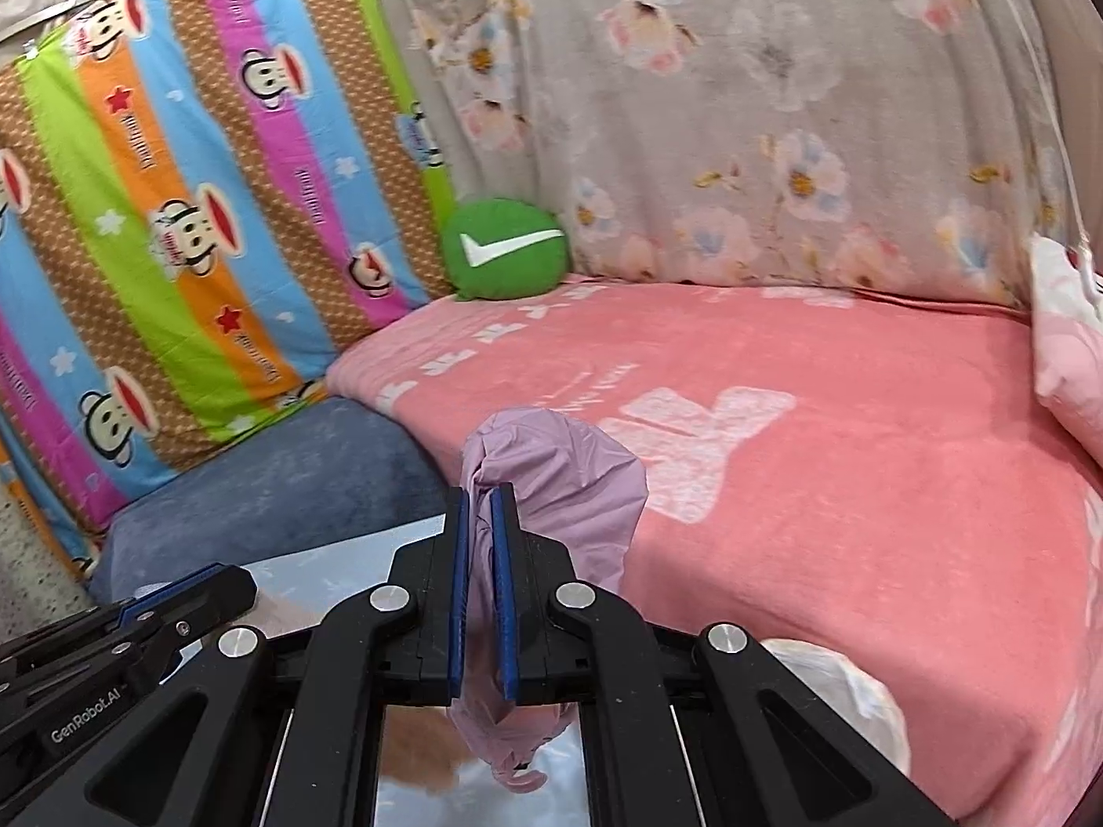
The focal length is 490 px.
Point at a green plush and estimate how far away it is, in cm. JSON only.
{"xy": [502, 247], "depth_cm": 129.9}
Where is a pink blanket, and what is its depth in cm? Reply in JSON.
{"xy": [863, 484], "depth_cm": 38.9}
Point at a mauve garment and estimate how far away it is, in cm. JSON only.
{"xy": [580, 487], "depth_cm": 14.7}
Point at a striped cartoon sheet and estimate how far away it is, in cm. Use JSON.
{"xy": [154, 226], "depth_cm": 84.2}
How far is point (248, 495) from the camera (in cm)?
87.7
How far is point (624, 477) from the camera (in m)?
0.151
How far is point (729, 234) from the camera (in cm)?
89.2
